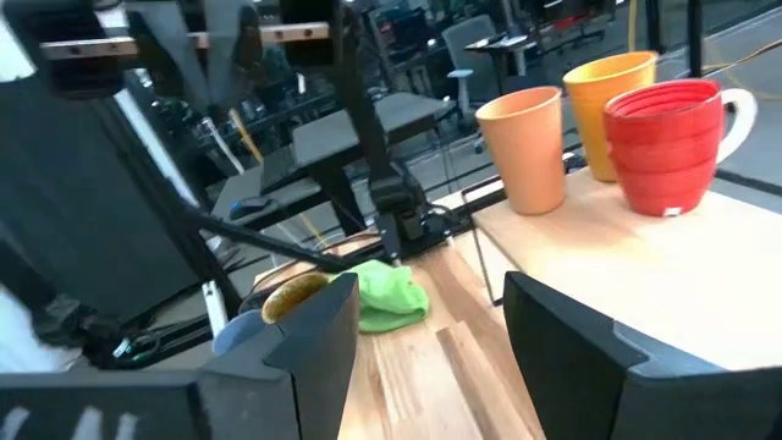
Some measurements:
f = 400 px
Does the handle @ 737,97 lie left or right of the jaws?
right
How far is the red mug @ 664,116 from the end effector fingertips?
approximately 31.7 centimeters
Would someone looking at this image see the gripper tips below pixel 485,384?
no
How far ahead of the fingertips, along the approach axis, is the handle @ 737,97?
approximately 27.5 centimeters
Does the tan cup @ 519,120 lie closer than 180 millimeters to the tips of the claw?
no
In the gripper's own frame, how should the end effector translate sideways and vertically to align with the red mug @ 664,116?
right by 20.7 centimeters and up by 2.1 centimeters
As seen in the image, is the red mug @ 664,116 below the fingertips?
no
